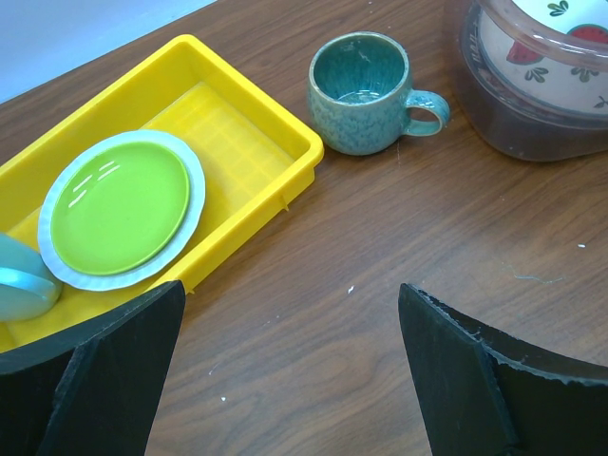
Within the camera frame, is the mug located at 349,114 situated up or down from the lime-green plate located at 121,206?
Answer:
up
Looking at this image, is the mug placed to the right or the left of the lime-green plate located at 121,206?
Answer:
right
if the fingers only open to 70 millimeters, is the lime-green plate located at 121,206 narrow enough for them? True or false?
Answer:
False
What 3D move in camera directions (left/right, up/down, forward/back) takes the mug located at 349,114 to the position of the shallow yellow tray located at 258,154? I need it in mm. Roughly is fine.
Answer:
93 to the left; 18 down; 87 forward
